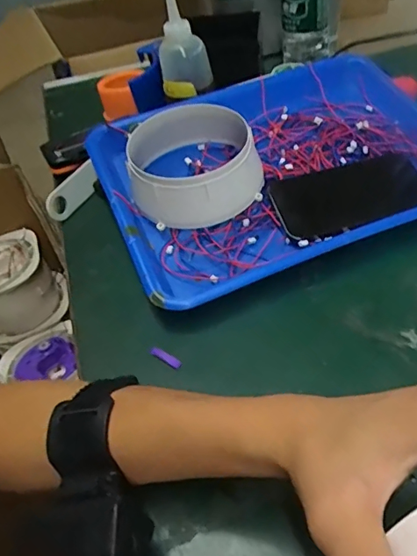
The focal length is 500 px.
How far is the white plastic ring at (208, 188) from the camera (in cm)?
47.9
